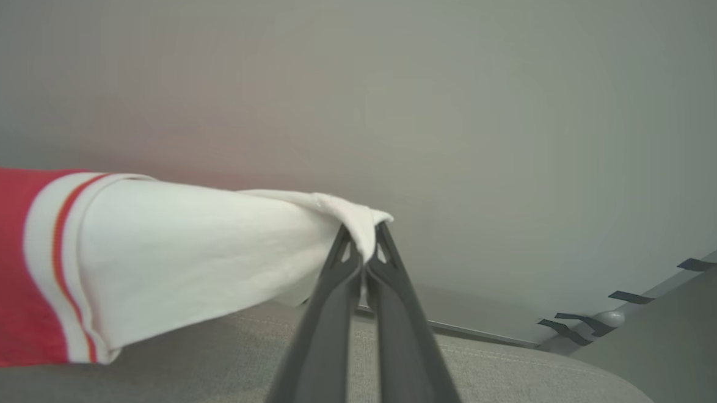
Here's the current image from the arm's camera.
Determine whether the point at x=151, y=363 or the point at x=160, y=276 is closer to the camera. the point at x=160, y=276
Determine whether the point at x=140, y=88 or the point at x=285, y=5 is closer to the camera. the point at x=285, y=5
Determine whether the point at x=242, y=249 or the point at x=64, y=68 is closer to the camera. the point at x=242, y=249
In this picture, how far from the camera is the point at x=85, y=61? approx. 25.9 centimetres
